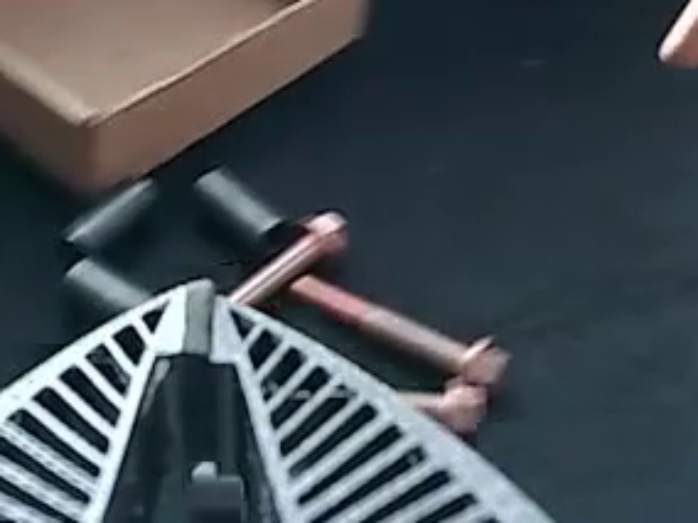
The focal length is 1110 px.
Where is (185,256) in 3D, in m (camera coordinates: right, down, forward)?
(-0.052, -0.001, 0.358)

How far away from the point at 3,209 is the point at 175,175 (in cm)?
5.9

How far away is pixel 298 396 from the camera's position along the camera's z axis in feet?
0.354

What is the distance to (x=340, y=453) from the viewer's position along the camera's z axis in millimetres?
99

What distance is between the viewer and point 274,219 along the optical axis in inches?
13.99

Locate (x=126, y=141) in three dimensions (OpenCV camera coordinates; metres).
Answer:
(-0.074, -0.040, 0.365)

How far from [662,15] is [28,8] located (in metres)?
0.273

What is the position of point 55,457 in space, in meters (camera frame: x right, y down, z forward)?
(-0.025, 0.017, 0.098)

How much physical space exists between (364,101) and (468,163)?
46 mm

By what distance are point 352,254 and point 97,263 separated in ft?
0.276

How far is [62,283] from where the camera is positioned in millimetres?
339

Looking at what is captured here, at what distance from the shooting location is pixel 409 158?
1.327 ft

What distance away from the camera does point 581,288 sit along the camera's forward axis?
38.0 centimetres

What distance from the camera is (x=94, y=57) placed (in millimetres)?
411

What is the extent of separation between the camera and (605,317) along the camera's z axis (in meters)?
0.374

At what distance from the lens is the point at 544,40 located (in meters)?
0.466

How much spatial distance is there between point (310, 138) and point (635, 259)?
120mm

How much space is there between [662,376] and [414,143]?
0.387 ft
